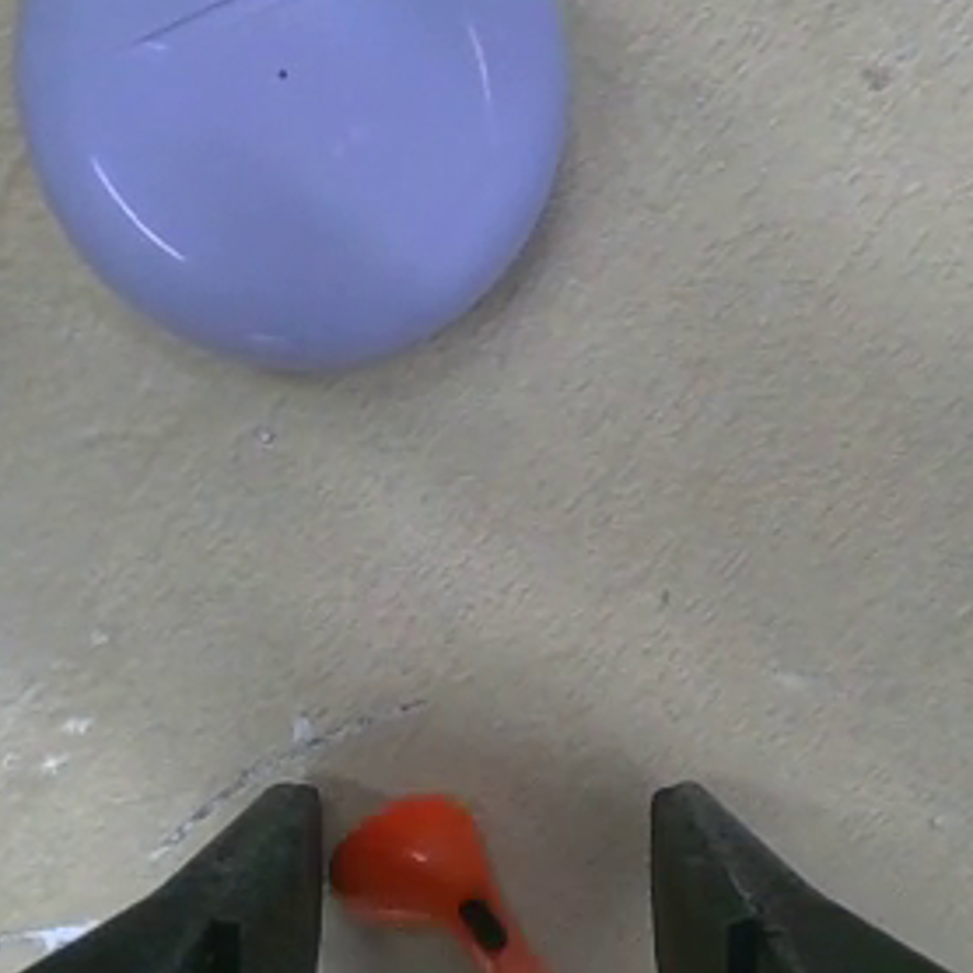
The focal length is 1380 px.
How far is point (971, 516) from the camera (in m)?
0.15
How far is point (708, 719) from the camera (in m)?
0.15
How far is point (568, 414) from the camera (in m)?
0.14
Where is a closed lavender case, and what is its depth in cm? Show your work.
Location: (292, 85)
Endpoints: (19, 89), (565, 89)
Span in pixels = 565 - 19 = 546 px
True span ≈ 4.7 cm
Distance from the camera = focal length × true span / span in pixels = 1380 × 4.7 / 546 = 11.9 cm
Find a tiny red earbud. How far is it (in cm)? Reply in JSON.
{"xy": [442, 894], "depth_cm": 15.3}
